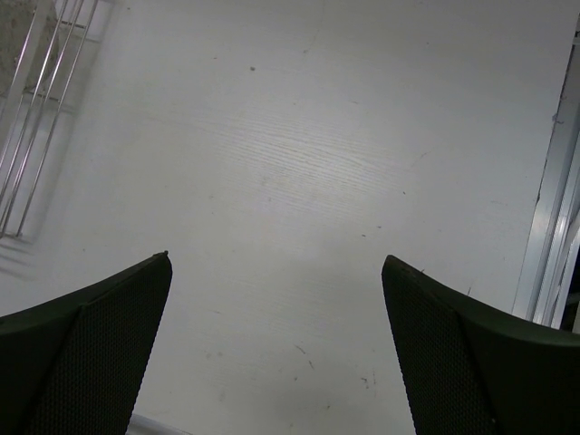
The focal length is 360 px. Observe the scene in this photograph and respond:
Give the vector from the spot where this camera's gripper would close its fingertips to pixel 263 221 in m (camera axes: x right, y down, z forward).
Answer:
(-0.028, -0.018, 0.310)

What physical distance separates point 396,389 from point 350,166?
0.279 metres

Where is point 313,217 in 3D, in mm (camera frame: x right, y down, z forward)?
(29, -8, 453)

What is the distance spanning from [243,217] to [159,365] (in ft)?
0.725

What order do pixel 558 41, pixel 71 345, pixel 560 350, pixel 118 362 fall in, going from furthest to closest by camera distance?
pixel 558 41
pixel 118 362
pixel 71 345
pixel 560 350

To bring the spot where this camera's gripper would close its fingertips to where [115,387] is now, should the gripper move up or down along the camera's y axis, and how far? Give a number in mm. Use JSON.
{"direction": "down", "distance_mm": 32}

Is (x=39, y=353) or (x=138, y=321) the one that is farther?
(x=138, y=321)

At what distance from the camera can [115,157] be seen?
488 mm

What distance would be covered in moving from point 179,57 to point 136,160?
0.512 feet

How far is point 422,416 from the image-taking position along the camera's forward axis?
0.342 feet

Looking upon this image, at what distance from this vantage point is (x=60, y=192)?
19.38 inches

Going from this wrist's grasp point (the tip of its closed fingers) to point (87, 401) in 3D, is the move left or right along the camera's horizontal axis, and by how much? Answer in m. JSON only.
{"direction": "left", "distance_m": 0.045}

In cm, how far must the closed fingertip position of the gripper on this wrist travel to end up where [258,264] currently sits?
31.0

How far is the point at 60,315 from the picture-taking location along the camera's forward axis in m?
0.082

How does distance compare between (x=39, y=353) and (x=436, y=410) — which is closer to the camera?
(x=39, y=353)

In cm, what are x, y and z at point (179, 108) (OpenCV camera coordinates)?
(-15.1, -15.7, 48.4)

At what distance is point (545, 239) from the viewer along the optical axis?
0.422 m

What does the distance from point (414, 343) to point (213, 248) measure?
0.379 meters

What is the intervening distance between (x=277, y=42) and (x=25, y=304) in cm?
49.8

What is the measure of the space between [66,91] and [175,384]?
0.437 meters

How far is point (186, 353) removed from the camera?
0.455 m

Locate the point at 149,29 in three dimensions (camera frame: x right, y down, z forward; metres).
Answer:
(-0.201, -0.275, 0.499)

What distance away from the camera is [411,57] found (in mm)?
456

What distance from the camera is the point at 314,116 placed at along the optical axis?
1.520 ft

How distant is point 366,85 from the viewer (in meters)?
0.459

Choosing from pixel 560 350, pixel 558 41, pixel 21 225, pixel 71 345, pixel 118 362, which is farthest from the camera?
pixel 21 225

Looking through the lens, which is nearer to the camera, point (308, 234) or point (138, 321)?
point (138, 321)
